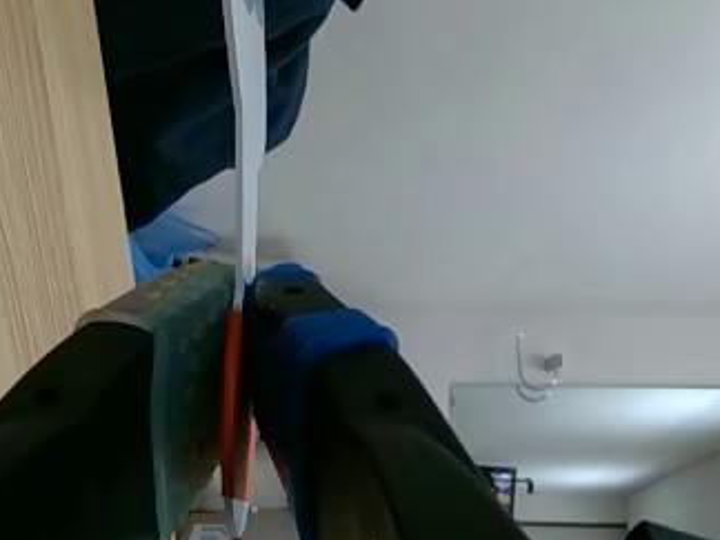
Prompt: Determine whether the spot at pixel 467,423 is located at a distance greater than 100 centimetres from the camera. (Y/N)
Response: Y

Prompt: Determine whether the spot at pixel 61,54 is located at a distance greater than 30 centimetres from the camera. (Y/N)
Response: Y

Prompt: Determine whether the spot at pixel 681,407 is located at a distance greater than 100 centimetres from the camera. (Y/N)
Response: Y

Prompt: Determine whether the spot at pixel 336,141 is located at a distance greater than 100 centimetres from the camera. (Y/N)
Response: Y

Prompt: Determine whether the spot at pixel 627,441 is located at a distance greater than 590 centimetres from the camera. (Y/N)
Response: N

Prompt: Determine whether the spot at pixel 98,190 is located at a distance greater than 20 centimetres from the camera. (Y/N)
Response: Y

